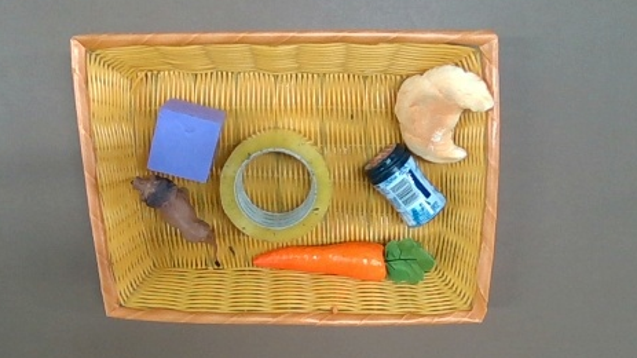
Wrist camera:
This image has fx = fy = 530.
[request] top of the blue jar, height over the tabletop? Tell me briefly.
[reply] Its top is 1.7 inches up.
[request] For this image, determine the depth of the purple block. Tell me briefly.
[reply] It's about 19.6 inches away.
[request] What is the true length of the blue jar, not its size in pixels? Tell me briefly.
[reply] Estimated 3.2 inches.
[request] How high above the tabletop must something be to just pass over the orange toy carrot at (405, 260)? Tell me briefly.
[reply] Its top is 1.6 inches up.
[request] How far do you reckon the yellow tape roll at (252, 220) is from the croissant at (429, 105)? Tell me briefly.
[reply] ~8.1 inches
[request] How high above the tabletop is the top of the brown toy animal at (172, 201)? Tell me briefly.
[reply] Its top is 2.9 inches up.
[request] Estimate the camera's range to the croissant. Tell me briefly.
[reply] Approximately 19.6 inches.
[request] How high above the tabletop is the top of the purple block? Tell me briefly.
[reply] Its top is 2.7 inches up.
